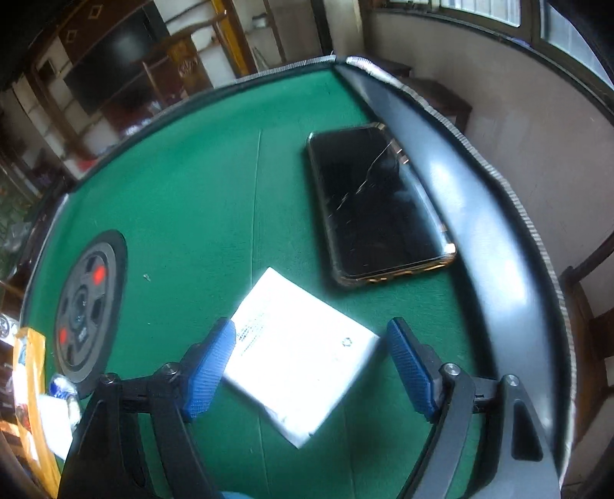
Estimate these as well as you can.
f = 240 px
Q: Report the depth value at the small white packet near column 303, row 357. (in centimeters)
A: Its depth is about 11.4 cm.
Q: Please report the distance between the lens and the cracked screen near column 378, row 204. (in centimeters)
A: It's roughly 14.6 cm from the lens.
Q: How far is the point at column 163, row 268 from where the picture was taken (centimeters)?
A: The camera is 17.3 cm from the point at column 163, row 268.
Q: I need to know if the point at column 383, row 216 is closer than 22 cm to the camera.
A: Yes
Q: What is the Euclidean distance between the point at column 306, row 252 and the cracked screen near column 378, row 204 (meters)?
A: Roughly 0.057 m in a straight line.
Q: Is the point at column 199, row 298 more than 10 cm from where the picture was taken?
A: Yes
